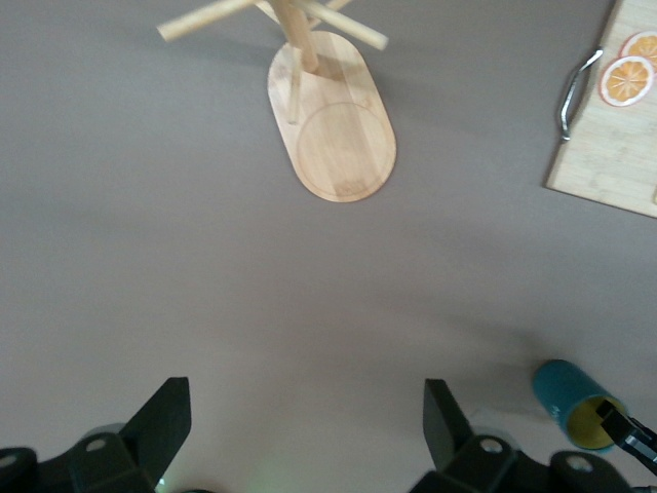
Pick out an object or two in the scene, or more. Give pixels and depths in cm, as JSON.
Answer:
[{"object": "rack", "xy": [337, 129], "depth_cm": 51.8}, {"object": "cup", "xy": [570, 400], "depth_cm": 51.0}]

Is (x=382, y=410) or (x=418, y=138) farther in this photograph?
(x=382, y=410)

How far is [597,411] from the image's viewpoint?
506 mm

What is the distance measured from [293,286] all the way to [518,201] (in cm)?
33.4

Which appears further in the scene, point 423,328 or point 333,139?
point 423,328

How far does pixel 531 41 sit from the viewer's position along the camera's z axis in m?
0.50

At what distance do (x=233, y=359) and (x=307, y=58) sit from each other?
43.2 cm

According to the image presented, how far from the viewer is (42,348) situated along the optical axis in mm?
610

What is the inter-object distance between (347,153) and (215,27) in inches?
9.17

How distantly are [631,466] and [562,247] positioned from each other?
1.262 ft

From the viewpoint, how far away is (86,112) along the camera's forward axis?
0.53m

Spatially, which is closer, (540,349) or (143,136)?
(143,136)

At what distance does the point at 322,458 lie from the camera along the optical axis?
0.64 meters

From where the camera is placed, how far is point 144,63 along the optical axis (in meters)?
0.52

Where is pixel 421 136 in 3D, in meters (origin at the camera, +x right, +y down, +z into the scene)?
(0.118, -0.152, 0.525)

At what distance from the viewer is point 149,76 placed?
20.46 inches

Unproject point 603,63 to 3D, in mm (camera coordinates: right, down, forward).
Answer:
(334, -231, 485)

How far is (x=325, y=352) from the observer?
596 mm
